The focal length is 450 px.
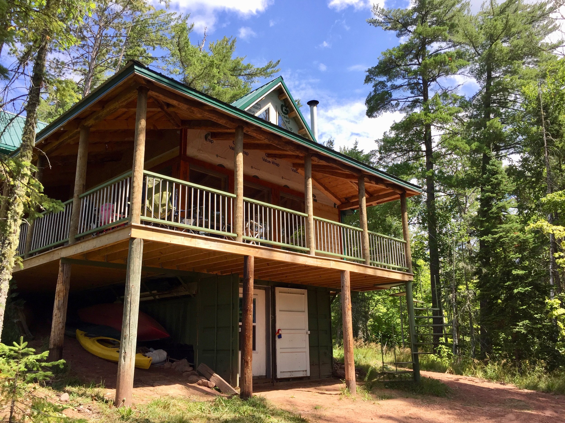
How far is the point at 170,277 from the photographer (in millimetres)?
12070

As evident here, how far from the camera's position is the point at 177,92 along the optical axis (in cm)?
844

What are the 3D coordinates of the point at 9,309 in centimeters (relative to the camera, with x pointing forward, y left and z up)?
(1068, 641, -230)

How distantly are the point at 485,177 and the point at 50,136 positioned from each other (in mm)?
16917

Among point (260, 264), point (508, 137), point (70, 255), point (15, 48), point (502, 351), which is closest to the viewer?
point (15, 48)

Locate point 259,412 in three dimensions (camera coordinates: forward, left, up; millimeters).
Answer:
(8016, 404, -3547)

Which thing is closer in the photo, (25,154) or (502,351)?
(25,154)

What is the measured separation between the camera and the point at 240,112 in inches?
374

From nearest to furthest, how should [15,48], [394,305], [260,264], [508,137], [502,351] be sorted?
[15,48], [260,264], [502,351], [508,137], [394,305]

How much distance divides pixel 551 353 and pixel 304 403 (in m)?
11.1

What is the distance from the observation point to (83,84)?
2627cm

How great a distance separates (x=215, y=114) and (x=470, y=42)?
19653 mm

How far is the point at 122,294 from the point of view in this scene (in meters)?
13.6

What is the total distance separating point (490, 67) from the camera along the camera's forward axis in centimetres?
2378

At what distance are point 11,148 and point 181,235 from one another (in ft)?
32.4

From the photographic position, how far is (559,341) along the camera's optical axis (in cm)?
1600

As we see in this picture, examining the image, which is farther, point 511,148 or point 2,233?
point 511,148

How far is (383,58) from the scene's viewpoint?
2461 cm

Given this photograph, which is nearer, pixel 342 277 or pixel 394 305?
pixel 342 277

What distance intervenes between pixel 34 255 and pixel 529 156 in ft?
64.4

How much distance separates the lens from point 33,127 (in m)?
8.41

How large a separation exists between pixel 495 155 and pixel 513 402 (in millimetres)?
14404

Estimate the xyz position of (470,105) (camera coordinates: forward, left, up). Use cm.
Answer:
(2339, -965, 547)
